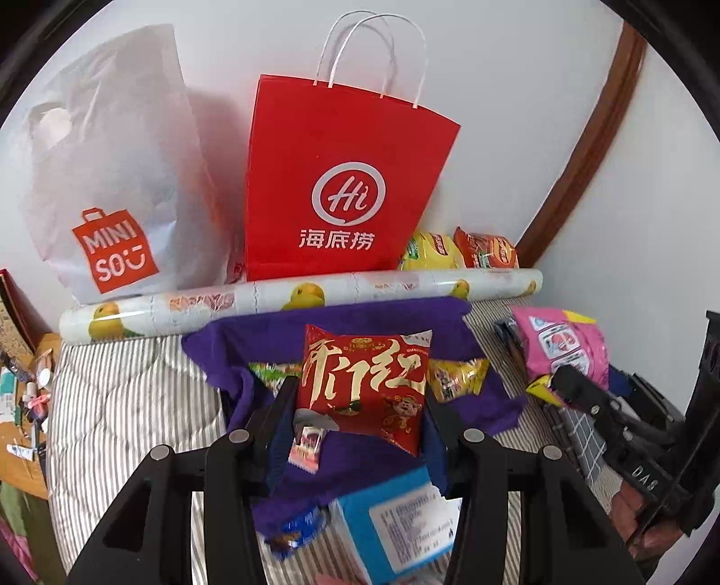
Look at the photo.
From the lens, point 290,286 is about 30.6 cm away.
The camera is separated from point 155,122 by 13.6 cm.
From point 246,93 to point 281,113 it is 11.8 cm.
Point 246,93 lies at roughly 23.7 cm from the camera.
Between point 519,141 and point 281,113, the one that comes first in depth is point 281,113.
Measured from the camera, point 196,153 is 21.8 cm away.
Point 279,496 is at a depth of 18.6 cm.
